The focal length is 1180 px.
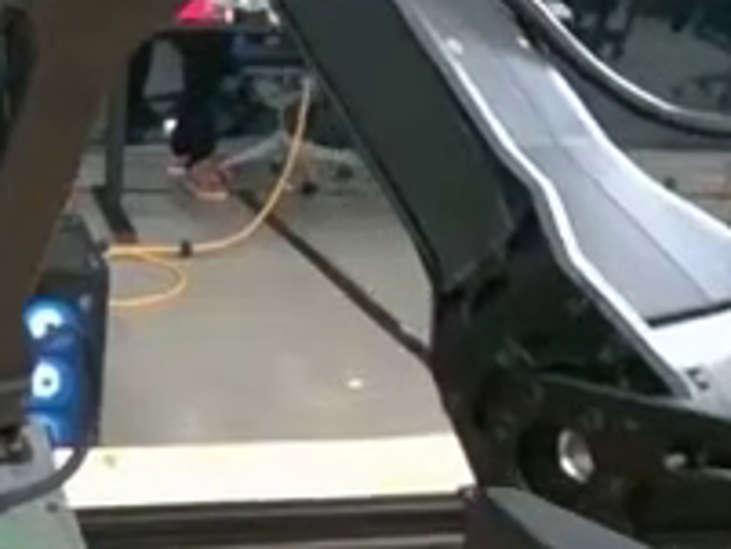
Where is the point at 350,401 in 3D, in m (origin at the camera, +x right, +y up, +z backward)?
(-0.045, -0.319, -3.028)

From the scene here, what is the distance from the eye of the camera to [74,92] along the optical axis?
42.4 cm

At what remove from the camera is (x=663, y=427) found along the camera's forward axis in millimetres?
237

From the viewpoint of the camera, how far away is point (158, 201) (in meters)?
4.36

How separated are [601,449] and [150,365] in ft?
9.46

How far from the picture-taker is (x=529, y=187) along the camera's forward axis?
26.8 centimetres

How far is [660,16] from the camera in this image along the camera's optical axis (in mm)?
5426

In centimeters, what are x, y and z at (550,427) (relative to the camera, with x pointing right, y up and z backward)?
(3.6, -3.1, -25.2)

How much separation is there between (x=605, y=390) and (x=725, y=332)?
0.03 m

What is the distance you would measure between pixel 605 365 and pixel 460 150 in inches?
2.41

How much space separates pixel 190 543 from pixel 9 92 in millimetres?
316

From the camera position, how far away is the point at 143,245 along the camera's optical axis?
390.0 cm

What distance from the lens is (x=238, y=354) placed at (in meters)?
3.23

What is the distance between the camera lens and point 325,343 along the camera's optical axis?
3410 mm

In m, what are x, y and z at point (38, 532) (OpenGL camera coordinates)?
(-0.173, -0.137, -0.608)

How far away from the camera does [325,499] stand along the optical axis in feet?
2.36

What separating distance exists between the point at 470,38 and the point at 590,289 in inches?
2.97

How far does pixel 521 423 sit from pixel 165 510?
450mm
